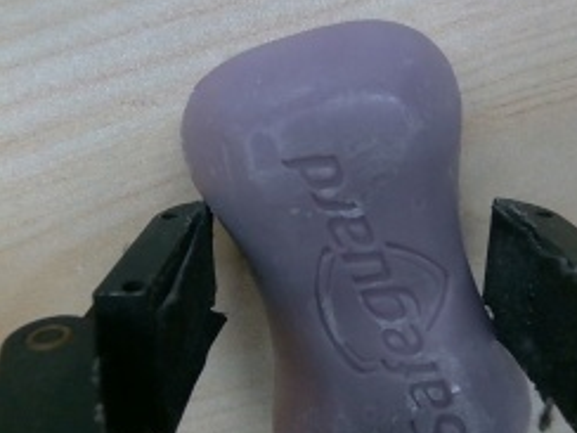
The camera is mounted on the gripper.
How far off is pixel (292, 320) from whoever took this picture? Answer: The depth is 8.3 centimeters.
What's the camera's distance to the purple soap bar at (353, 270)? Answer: Maybe 7.8 centimeters.
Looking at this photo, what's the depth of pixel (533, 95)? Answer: 11.2 centimeters from the camera.
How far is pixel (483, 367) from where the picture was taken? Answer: Somewhere near 7.9 centimeters.
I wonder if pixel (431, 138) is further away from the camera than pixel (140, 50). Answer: no
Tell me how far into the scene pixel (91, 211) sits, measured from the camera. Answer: About 11.5 centimeters.
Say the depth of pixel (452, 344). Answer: Around 7.8 centimeters.
